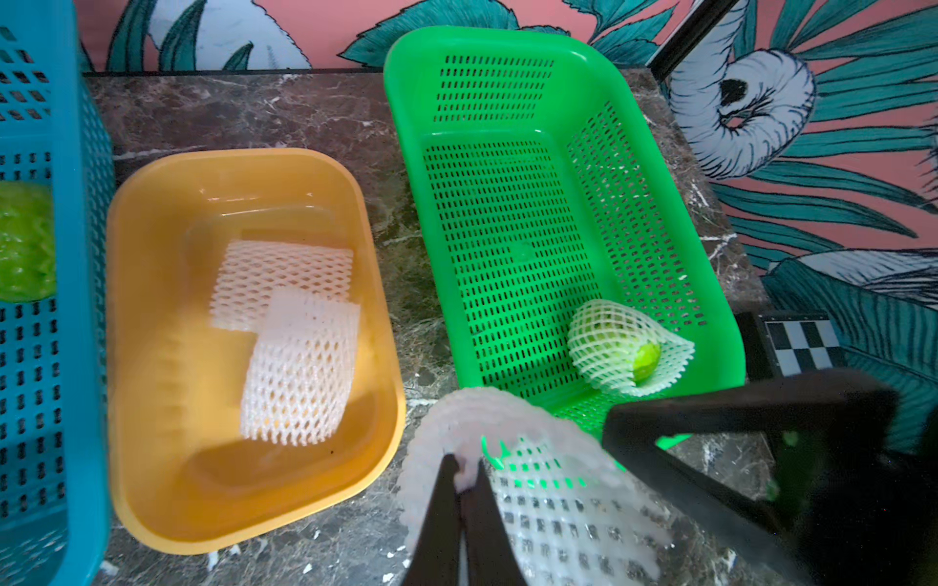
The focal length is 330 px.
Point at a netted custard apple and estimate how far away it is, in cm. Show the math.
Pixel: (624, 348)
Endpoints: (600, 389), (645, 314)
Span in the image = √((645 - 600)² + (389 - 314)²) = 87 px
Physical span ≈ 7.4 cm
Depth = focal length · physical span / span in the image = 330 · 7.4 / 87 = 28.1 cm
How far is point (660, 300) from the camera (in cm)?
34.1
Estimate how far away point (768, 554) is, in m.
0.105
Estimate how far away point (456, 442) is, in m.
0.094
